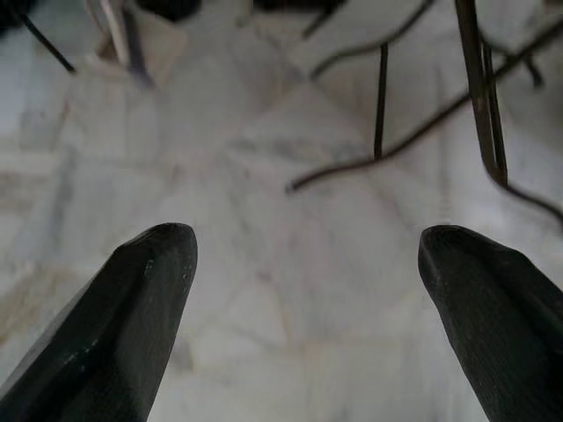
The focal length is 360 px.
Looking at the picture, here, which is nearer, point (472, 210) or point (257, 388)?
point (257, 388)

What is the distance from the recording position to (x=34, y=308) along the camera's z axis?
0.813 meters

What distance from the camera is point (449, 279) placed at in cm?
8.5

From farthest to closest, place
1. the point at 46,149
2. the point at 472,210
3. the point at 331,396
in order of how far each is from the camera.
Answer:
the point at 46,149 → the point at 472,210 → the point at 331,396

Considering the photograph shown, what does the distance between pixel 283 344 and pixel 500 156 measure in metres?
0.552

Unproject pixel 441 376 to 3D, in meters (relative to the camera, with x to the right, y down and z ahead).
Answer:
(0.307, 0.329, 0.685)

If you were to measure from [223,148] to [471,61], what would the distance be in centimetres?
64.0

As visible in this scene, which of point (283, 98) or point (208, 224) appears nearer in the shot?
point (208, 224)

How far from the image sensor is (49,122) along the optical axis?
106.7 cm

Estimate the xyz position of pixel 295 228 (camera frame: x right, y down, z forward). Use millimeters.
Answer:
(29, 50, 857)

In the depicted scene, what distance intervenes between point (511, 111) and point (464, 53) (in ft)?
2.009

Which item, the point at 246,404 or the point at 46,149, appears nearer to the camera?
the point at 246,404

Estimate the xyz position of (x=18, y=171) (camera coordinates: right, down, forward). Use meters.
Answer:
(-0.732, -0.097, 0.987)

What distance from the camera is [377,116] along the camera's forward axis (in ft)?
2.682

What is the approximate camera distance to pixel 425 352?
28.01 inches

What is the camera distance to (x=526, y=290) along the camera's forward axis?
2.49 inches

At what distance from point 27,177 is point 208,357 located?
2.344ft

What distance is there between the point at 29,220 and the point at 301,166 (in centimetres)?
71.0

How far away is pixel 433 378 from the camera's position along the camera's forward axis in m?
0.685

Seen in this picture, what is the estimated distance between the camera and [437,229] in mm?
95

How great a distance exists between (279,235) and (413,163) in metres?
0.390

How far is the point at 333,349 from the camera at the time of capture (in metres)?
0.725

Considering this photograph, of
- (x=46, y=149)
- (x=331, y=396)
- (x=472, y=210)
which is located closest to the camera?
(x=331, y=396)
